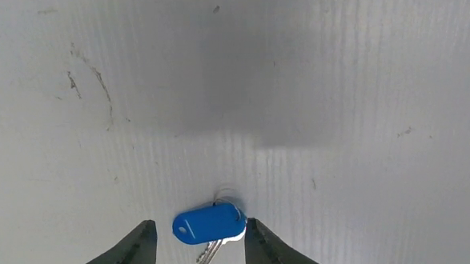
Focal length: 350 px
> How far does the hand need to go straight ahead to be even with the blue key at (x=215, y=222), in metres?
0.032 metres
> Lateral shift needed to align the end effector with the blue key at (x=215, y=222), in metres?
Right 0.009 metres
